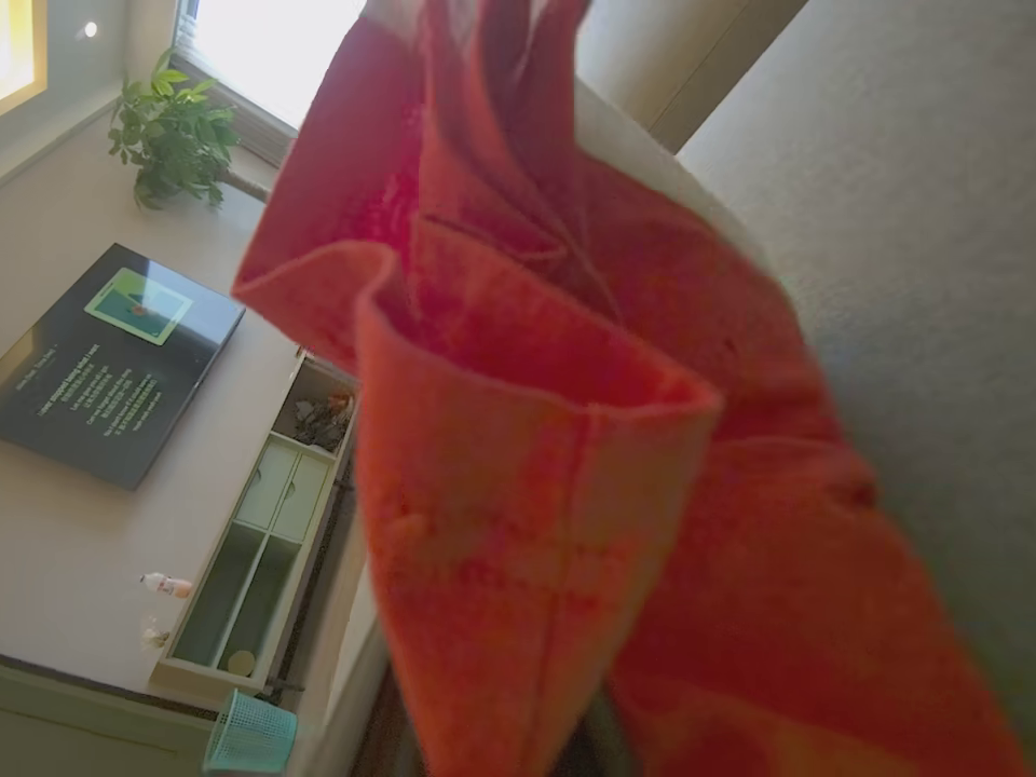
Q1. Point to the potted plant, then give the depth in m.
A1. (174, 136), 2.94 m

Q2. Is the width of the wall screen above 0.3 m?
A2. yes

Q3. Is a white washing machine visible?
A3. no

